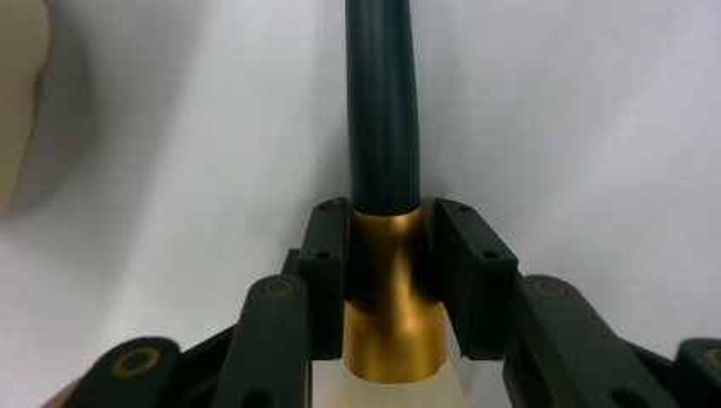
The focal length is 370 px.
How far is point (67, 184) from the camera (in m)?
0.102
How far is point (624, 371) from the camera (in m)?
0.048
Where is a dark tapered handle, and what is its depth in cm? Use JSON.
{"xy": [381, 75], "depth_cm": 7.4}
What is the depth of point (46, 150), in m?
0.099
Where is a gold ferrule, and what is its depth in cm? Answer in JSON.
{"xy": [393, 334], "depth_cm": 7.9}
